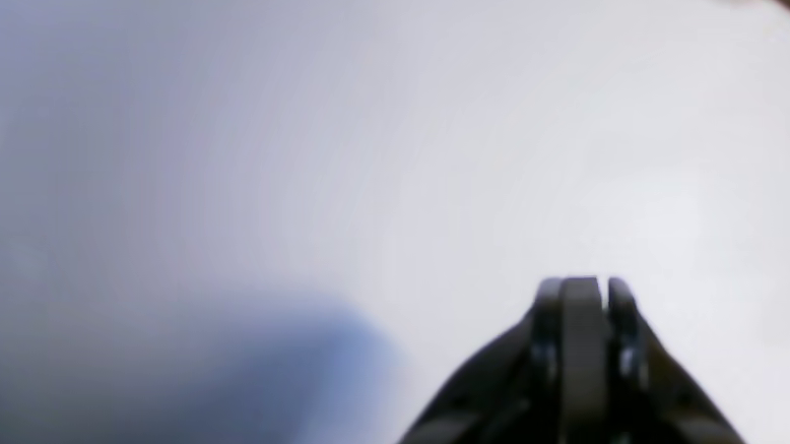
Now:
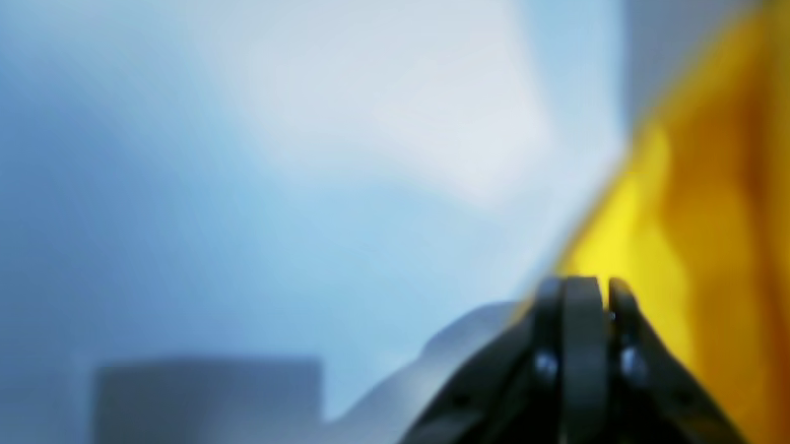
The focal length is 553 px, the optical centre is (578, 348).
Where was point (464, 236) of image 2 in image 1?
out of view
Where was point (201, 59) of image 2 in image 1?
out of view
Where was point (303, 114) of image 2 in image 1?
out of view
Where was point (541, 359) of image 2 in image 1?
on the gripper
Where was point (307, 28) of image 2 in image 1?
out of view
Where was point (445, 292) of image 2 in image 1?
out of view
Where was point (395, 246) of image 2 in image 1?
out of view
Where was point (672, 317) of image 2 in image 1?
out of view
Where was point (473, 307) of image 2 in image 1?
out of view
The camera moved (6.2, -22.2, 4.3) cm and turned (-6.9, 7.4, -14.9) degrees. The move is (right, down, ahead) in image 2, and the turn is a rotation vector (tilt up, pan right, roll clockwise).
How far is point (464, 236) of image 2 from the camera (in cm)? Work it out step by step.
In image 1: out of view, so can't triangulate
Estimated depth ≈ 13.5 cm
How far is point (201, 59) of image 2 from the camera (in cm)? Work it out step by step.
In image 1: out of view, so can't triangulate
Estimated depth ≈ 12.7 cm
